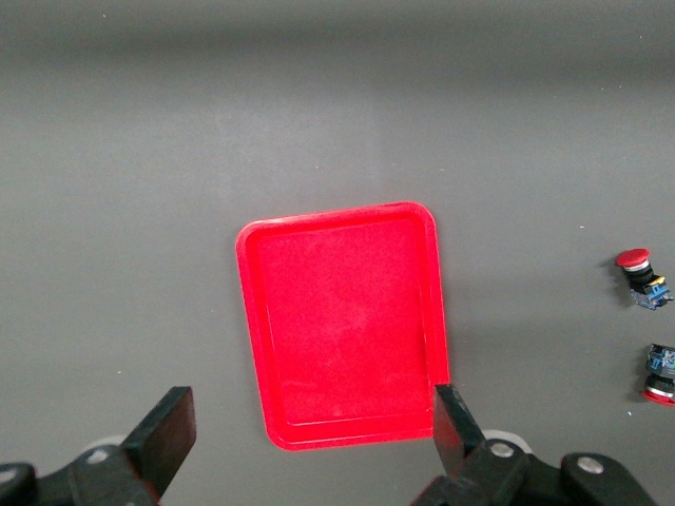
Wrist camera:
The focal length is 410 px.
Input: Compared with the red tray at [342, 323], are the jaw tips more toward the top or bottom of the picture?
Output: bottom
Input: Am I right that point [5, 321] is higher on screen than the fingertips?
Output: yes
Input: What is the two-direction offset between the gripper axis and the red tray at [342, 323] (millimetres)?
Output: right: 12 / down: 69
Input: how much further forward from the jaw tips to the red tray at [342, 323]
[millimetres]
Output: 418
